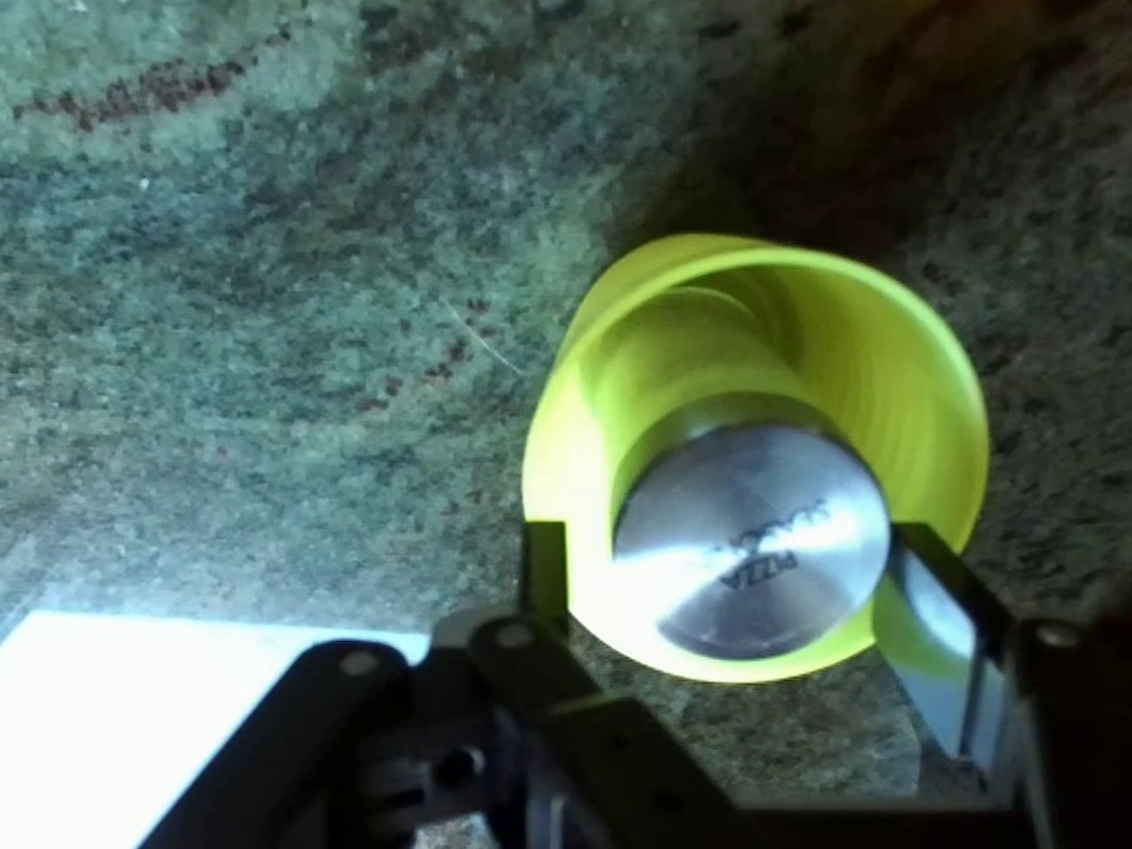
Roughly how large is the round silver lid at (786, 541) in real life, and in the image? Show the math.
Physical span ≈ 4.3 cm
Edges: (614, 541), (889, 541)
Span in pixels = 889 − 614 = 275 px
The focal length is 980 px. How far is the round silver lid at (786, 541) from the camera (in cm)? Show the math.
Depth = focal length × physical span / span in pixels = 980 × 4.3 / 275 = 15.3 cm
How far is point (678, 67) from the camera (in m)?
0.214
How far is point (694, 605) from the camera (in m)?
0.157
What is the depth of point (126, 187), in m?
0.223
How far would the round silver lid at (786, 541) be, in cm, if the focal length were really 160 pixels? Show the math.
Depth = focal length × physical span / span in pixels = 160 × 4.3 / 275 = 2.5 cm
